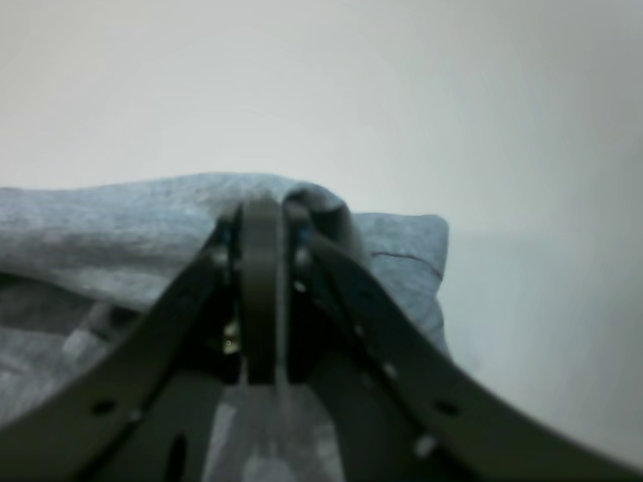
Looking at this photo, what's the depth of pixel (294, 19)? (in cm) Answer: 30.4 cm.
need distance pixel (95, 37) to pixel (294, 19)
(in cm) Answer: 13.7 cm.
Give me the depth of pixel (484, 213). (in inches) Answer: 10.7 in.
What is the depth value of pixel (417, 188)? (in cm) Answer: 27.3 cm.
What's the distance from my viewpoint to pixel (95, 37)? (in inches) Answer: 11.4 in.
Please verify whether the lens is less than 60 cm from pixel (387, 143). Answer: Yes.
